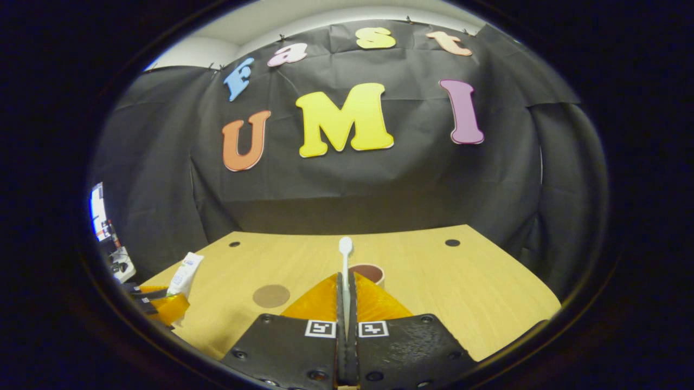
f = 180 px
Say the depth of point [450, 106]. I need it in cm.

46.9

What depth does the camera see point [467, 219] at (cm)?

58.4

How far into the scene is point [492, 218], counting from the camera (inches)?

21.5

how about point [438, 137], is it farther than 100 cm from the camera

no

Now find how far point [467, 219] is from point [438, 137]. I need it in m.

0.384

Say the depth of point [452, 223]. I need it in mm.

603

